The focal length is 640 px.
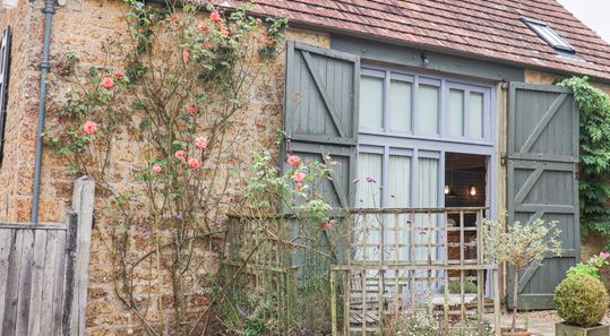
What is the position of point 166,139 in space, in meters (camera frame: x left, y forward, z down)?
(1.37, 6.51, -0.29)

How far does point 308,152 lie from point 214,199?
116 centimetres

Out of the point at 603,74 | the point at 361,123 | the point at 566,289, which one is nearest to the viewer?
the point at 566,289

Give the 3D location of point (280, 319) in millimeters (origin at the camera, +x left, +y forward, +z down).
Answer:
(208, 5546, 1303)

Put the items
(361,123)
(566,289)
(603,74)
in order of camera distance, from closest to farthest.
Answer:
(566,289), (361,123), (603,74)

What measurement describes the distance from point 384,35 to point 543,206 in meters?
3.29

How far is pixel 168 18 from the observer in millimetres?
6520

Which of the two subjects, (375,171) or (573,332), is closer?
(573,332)

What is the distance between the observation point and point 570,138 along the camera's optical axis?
888 cm

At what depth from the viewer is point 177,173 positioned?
21.2ft

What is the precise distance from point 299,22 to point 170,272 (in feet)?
10.2

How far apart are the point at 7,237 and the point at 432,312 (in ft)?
11.5

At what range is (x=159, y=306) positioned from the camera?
639 cm

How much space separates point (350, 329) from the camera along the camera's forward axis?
5.41 meters

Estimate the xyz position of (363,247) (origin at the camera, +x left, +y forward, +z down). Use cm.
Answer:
(-50, 541, 67)

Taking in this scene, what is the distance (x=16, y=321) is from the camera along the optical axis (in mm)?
5283

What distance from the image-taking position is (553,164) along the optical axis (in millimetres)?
8742

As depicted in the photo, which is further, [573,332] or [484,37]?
[484,37]

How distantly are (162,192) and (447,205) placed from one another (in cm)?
859

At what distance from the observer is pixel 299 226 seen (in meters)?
6.10

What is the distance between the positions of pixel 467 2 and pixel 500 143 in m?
2.67

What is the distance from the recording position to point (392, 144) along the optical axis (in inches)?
314

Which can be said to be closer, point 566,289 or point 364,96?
point 566,289
